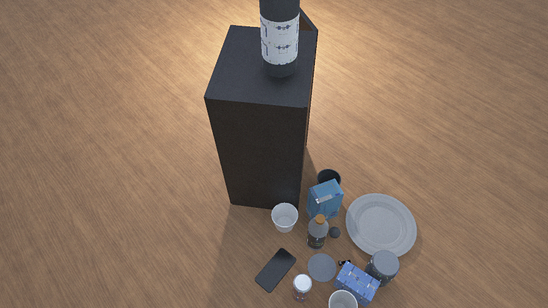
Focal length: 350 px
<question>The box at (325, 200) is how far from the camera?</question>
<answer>~109.0 cm</answer>
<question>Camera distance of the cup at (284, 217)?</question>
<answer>~123.5 cm</answer>
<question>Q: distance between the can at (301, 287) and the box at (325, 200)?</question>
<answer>~27.2 cm</answer>
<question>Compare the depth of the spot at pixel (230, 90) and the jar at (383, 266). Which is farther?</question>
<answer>The jar at (383, 266)</answer>
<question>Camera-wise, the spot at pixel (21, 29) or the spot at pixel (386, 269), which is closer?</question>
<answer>The spot at pixel (386, 269)</answer>
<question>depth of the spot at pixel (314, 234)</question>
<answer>~106.4 cm</answer>
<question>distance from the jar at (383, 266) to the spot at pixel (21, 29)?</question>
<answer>~220.4 cm</answer>
